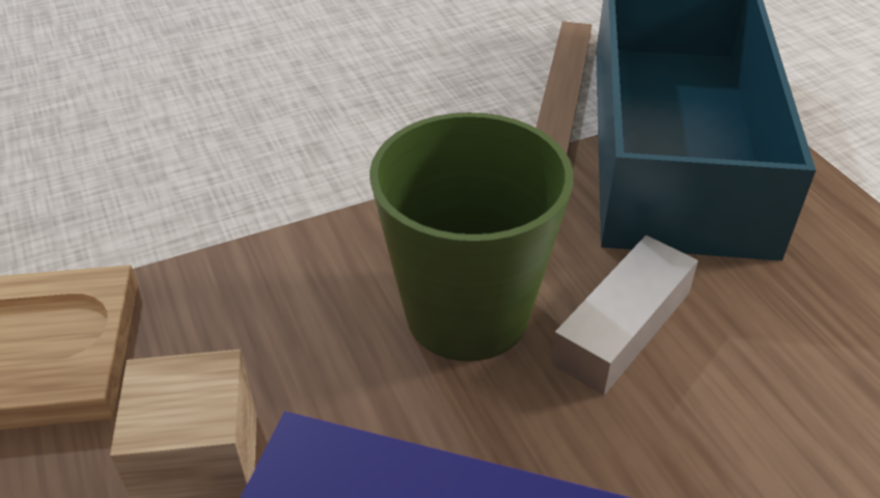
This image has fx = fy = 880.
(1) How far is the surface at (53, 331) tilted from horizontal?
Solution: 0°
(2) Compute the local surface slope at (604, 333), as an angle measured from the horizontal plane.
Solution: 0°
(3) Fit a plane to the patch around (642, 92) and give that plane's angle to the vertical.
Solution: 90°
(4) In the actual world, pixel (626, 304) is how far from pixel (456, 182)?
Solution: 0.084 meters
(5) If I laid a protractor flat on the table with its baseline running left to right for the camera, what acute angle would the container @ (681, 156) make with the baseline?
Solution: 83°
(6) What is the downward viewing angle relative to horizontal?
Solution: 44°
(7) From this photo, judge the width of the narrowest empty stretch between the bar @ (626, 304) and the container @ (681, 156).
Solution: 0.012 meters
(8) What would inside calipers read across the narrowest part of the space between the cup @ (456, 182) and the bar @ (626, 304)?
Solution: 0.014 meters
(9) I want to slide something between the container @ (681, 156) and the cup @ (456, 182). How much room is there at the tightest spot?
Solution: 0.040 meters
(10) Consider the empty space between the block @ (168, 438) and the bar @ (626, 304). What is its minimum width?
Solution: 0.117 meters
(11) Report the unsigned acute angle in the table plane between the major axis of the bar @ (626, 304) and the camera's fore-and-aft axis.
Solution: 39°
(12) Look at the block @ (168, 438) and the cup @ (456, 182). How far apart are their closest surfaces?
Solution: 0.064 meters
